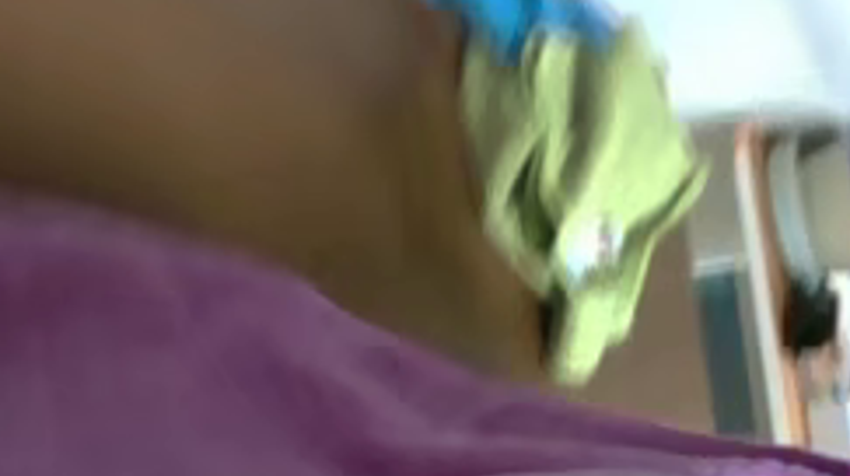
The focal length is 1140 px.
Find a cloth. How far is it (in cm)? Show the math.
Pixel: (592, 173)
Opposite edges: (527, 45), (638, 302)
Apparent size = √((638 − 527)² + (302 − 45)²) = 280 px
Real size ≈ 15.6 cm
Depth = focal length × real size / apparent size = 1140 × 15.6 / 280 = 63.5 cm
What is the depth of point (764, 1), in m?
0.973
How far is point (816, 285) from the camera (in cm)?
143.1
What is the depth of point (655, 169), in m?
0.643
